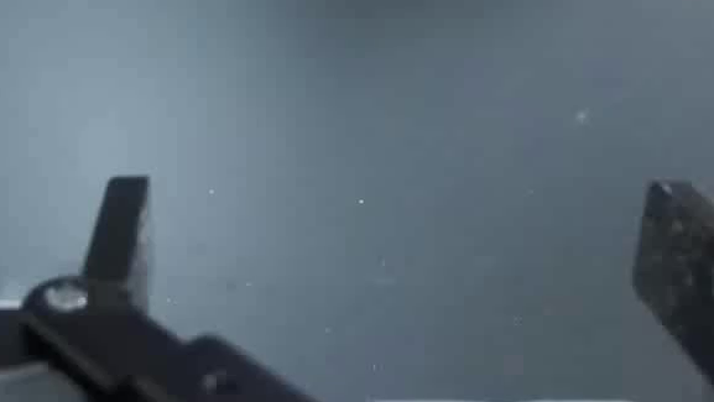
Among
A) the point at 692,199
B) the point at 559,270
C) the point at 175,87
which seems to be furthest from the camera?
the point at 559,270

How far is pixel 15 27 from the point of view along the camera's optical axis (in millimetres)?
607

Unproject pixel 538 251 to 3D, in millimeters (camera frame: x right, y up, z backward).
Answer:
(150, -41, -800)

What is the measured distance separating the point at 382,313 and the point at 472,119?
0.582 ft

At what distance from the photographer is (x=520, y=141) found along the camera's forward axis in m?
0.758

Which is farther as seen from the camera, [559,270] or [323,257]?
[559,270]

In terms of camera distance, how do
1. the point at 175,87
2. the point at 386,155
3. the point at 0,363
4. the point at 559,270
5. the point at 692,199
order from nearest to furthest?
1. the point at 0,363
2. the point at 692,199
3. the point at 175,87
4. the point at 386,155
5. the point at 559,270

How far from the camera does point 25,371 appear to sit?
0.356 feet

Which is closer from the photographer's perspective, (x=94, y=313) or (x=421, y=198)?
(x=94, y=313)

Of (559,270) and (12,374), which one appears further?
(559,270)

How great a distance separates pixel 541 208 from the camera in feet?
2.576

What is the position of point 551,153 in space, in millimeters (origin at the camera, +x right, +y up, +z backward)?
(156, 40, -770)

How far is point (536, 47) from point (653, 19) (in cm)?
10.0

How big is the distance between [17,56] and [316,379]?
1.192 ft

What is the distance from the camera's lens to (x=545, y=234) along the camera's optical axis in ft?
2.610

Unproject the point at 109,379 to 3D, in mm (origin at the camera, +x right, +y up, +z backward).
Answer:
(-26, -19, -95)

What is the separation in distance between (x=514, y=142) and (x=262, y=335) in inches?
10.11

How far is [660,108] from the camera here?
78.5 cm

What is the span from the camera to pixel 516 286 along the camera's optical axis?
31.71 inches

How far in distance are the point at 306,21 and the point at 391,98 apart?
93 millimetres

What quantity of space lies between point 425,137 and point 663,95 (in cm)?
20.5

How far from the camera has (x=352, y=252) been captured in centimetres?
74.9

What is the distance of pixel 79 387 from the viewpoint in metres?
0.103
